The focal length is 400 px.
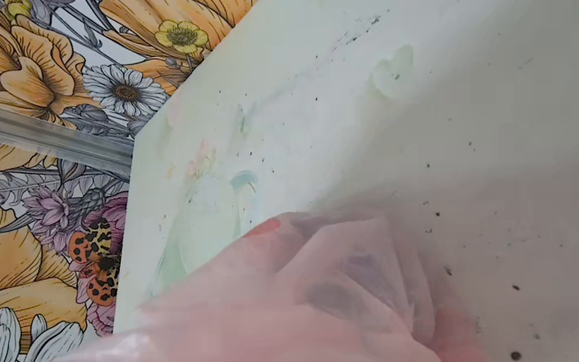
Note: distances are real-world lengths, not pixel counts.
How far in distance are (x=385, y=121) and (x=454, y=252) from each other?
99 mm

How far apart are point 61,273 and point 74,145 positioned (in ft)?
0.719

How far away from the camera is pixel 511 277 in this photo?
0.186 metres

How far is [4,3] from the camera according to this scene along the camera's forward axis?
489 mm

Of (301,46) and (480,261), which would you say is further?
(301,46)

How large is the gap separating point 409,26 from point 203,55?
1.147 ft

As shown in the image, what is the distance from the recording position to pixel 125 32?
53.0cm

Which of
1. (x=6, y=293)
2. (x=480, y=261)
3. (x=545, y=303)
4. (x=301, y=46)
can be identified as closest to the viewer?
(x=545, y=303)

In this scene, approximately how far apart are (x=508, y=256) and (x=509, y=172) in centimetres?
4.0

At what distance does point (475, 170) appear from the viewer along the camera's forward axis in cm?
21.5

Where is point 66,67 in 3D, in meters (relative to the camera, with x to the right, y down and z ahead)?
(-0.316, -0.145, 0.595)

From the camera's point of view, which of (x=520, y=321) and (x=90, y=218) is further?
(x=90, y=218)

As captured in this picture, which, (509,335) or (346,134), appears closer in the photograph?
(509,335)

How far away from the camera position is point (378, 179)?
0.267m

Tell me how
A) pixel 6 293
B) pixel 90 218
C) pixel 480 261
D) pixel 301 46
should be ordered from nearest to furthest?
pixel 480 261 → pixel 301 46 → pixel 6 293 → pixel 90 218

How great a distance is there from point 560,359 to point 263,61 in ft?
1.154

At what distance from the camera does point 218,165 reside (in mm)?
466

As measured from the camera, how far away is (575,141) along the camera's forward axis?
181 millimetres

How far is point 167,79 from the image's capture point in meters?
0.612

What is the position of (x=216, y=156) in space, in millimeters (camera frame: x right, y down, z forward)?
(-85, -23, 473)

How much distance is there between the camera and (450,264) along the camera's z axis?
0.695 ft

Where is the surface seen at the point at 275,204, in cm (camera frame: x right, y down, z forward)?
(-1.3, 2.2, 35.6)
